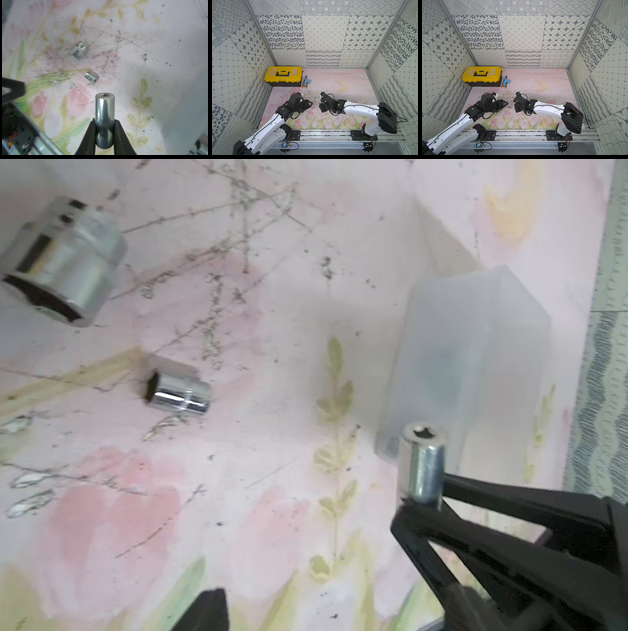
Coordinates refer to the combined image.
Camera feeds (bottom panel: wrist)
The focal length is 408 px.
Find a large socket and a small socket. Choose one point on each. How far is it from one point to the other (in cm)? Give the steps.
Large socket: at (64, 262), depth ≈ 13.3 cm
Small socket: at (178, 391), depth ≈ 18.0 cm
Offset in the image plane ≈ 4.5 cm
Depth offset = 18.0 - 13.3 = 4.7 cm
Straight-line distance = sqrt(offset in the image plane^2 + depth offset^2) = sqrt(4.5^2 + 4.7^2) = 6.5 cm
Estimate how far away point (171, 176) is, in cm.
18.2
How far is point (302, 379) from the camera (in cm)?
25.0
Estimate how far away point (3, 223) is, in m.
0.14
